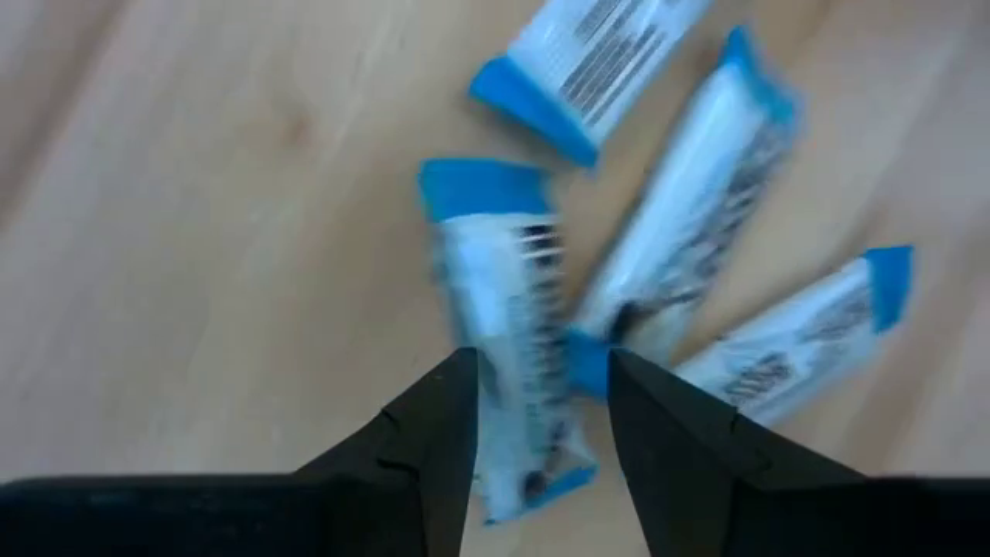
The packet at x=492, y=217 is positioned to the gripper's left.
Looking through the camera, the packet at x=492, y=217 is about four inches away.
